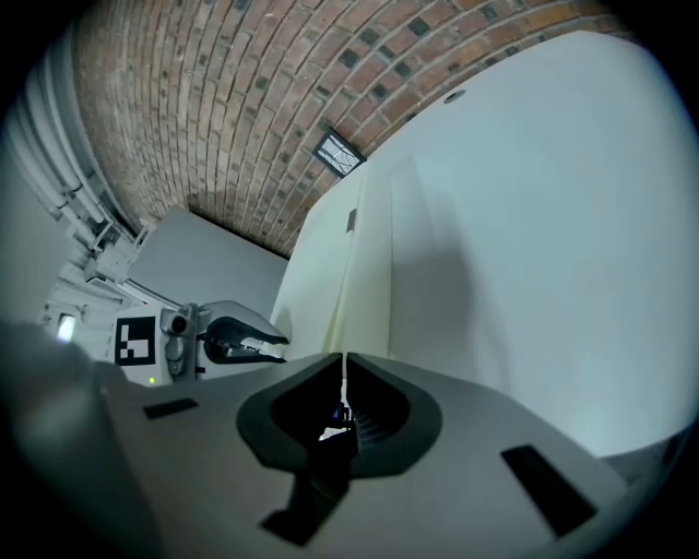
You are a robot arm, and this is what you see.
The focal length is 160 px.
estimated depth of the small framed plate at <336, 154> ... 46.5cm
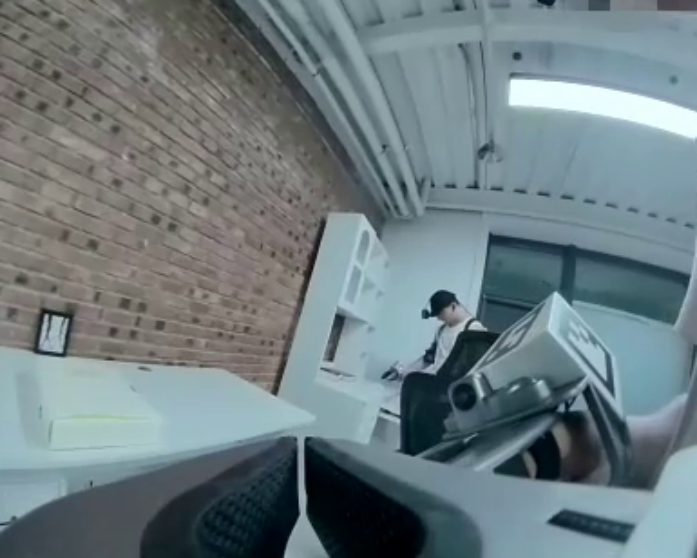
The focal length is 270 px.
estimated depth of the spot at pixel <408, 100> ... 202.3cm
